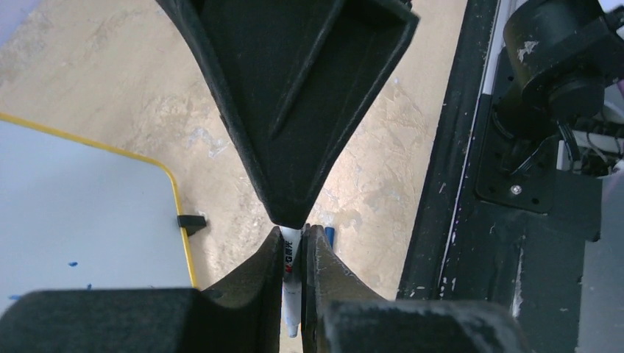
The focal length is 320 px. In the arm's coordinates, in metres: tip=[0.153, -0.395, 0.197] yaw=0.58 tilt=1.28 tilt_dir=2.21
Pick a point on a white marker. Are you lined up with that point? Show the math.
White marker: pixel (291, 298)
Spot straight below the gripper: (299, 230)
Offset right in the image ≈ -0.002 m
Offset up in the image ≈ -0.031 m
Image right, in the arm's axes = (cos(yaw), sin(yaw)) = (cos(0.58), sin(0.58)) = (0.836, 0.548)
Image up, in the arm's axes = (-sin(yaw), cos(yaw)) = (-0.548, 0.836)
Move = offset right · image right + offset up · image up = -0.002 · (0.836, 0.548) + (-0.031) · (-0.548, 0.836) = (0.015, -0.027) m
New position = tip + move = (0.153, -0.395) + (0.015, -0.027) = (0.168, -0.422) m
Distance to move = √(0.015² + (-0.027)²) = 0.031 m
Lined up (within 0.02 m)? 0.031 ≥ 0.02, so no
